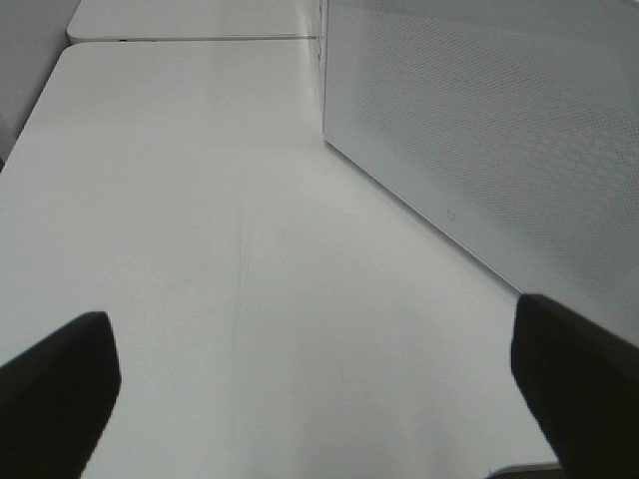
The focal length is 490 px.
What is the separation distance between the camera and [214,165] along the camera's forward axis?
1.681 ft

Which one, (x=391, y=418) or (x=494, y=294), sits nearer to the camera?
(x=391, y=418)

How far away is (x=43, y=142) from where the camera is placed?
0.54 metres

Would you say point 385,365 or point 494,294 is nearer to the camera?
point 385,365

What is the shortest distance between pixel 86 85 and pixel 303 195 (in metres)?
0.33

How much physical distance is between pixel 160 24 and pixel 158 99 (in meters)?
0.18

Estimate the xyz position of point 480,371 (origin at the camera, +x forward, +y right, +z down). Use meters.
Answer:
(0.365, 0.120, 0.113)

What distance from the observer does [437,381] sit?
1.182ft

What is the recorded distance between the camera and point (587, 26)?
0.27 m

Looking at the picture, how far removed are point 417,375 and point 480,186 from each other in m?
0.15

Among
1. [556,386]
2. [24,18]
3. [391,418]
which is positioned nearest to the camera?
[556,386]

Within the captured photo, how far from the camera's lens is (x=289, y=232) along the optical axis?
0.45 metres

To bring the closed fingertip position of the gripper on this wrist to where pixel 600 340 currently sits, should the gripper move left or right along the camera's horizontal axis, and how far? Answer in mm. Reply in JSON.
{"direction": "right", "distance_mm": 54}

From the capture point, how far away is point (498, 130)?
0.34m

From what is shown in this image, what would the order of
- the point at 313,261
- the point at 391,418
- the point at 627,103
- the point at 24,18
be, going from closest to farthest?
1. the point at 627,103
2. the point at 391,418
3. the point at 313,261
4. the point at 24,18

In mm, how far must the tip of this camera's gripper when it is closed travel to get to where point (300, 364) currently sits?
260

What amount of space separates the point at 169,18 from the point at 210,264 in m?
0.45

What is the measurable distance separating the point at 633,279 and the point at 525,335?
24.7 cm

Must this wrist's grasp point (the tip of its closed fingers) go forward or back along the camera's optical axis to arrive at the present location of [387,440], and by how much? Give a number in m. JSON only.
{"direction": "forward", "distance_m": 0.212}

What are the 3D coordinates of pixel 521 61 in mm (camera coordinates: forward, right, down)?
(307, 126, -97)

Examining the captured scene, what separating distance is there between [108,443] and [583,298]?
0.34 meters

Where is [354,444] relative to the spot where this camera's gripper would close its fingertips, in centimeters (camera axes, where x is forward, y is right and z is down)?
(21.1, 2.5, 12.0)

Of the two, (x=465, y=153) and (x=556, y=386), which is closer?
(x=556, y=386)

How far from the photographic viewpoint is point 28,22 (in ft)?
1.94

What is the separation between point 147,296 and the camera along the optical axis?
16.07 inches

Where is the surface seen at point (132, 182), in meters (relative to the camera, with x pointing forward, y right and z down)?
(0.497, -0.186, -0.036)

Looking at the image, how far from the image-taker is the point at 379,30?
395mm
